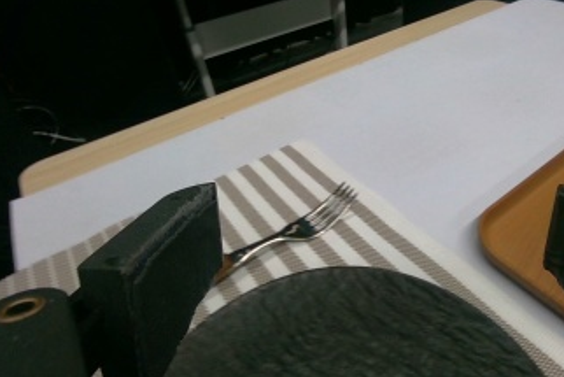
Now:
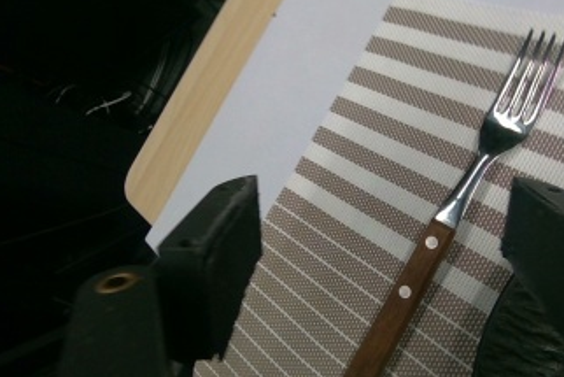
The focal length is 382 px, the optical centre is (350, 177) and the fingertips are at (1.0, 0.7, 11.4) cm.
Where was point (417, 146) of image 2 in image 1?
[248, 218]
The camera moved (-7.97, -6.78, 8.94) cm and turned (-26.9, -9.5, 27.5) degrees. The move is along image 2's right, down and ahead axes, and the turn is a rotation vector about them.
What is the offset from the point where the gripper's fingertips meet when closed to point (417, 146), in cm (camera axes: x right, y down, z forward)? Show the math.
Same point in image 1: (248, 218)
Lens distortion: small
Corrected for the turn = (248, 218) rotated by (26.9, 9.5, -27.5) degrees = (297, 70)
Disparity in x = 297 - 417 = -120 px
Pixels from centre = 297 - 350 = -53 px
Depth = (focal length * move right - pixels from centre * move ahead) / disparity = (382 * (-7.97) - (-53) * 8.94) / (-120) = (-3044.54 - (-473.82)) / (-120) = -2570.72 / (-120) = 21.4 cm
Right of the camera = (x - centre x) * depth / focal length = (417 - 350) * 21.4 / 382 = 3.8 cm
Down from the camera = (y - centre y) * depth / focal length = (146 - 177) * 21.4 / 382 = -1.7 cm
Offset = (right, down, depth) - fingertips = (3.8, -1.7, 21.4) - (1.0, 0.7, 11.4) = (2.8, -2.4, 10.0) cm
Is that point where the fingertips would close? no
